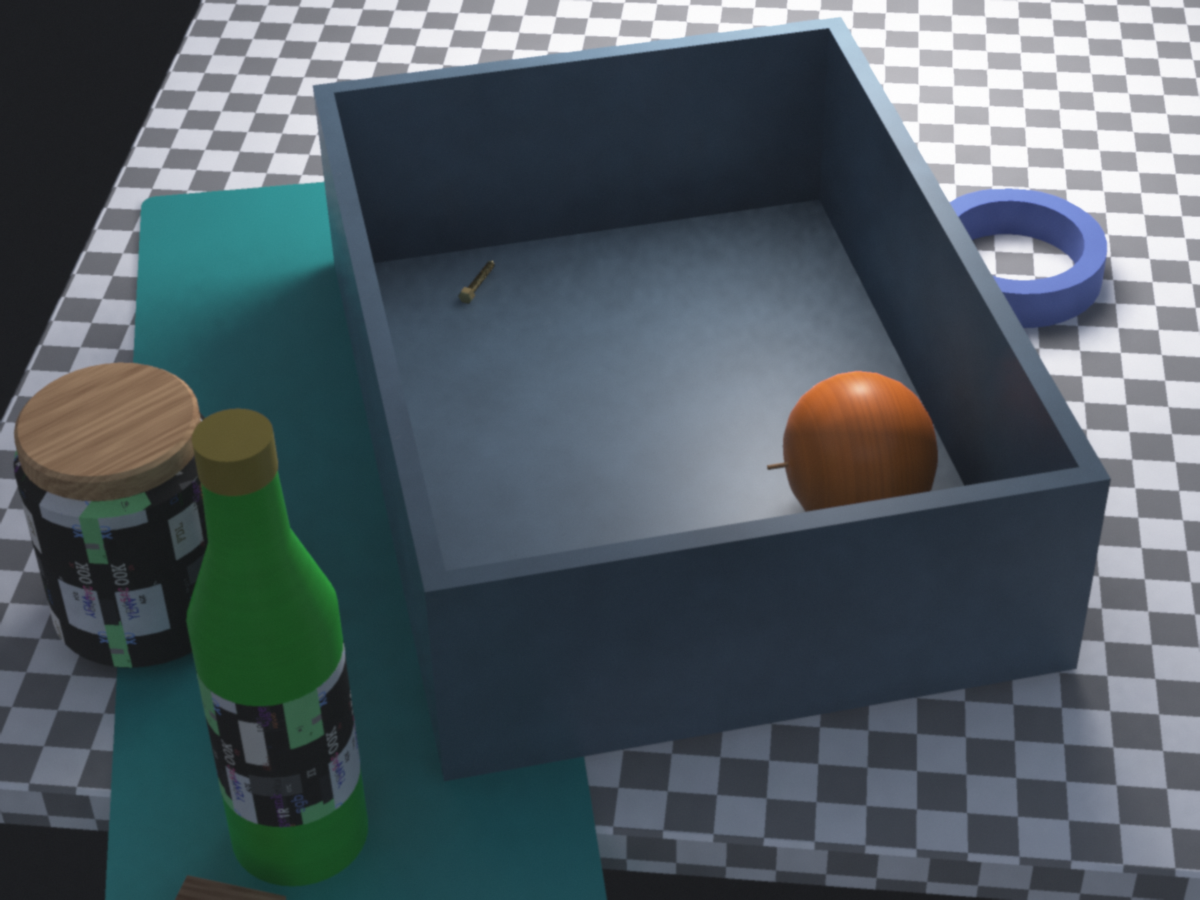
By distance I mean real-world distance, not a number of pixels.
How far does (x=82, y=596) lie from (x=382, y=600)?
14.7cm

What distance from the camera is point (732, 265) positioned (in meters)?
1.273

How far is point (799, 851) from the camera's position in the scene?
0.967 m

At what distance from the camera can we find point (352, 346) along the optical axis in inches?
48.06

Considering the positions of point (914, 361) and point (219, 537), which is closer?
point (219, 537)

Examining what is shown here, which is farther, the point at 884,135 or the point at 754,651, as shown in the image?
the point at 884,135

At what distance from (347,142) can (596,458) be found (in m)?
0.234

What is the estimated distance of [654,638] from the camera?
0.962m

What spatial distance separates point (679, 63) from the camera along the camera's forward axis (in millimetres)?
1237

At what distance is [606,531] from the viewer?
1.109 metres

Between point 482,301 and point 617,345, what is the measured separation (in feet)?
0.284

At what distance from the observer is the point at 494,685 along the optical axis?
960 mm

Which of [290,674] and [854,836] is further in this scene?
[854,836]

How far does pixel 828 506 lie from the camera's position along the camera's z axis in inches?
41.96

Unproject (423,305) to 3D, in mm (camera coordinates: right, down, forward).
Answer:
(-100, -82, 1250)

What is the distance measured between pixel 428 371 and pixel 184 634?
23.5 cm

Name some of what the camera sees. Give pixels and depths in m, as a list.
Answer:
- jar [114,509]: 0.978 m

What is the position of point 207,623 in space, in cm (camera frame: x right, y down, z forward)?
(-15.2, 6.7, 86.1)
